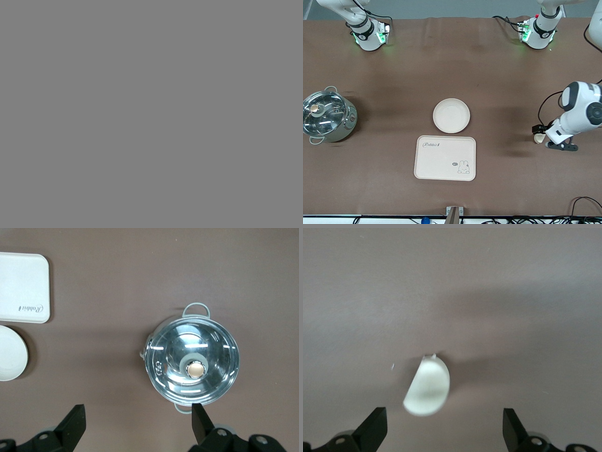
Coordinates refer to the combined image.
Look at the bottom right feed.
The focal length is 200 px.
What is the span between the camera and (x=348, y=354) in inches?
9.10

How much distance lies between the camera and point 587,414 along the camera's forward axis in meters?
0.256

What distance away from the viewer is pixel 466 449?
0.257 meters

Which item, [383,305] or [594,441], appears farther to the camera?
[594,441]

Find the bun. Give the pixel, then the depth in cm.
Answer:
(427, 388), 21.5 cm

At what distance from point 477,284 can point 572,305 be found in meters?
0.116

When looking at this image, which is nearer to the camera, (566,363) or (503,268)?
(503,268)

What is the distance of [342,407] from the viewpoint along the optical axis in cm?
24.1

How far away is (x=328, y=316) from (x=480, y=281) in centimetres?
17.4

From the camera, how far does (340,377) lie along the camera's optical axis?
0.235 m

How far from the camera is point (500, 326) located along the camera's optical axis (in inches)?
9.17

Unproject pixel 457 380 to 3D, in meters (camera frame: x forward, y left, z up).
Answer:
(0.242, -0.006, -0.050)

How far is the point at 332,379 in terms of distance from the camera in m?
0.235

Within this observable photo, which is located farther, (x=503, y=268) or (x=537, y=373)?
(x=537, y=373)

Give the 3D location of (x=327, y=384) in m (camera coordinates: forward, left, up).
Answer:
(0.236, 0.149, -0.053)

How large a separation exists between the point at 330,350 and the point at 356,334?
0.036 metres

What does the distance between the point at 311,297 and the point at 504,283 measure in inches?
8.45

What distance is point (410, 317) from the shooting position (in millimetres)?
227
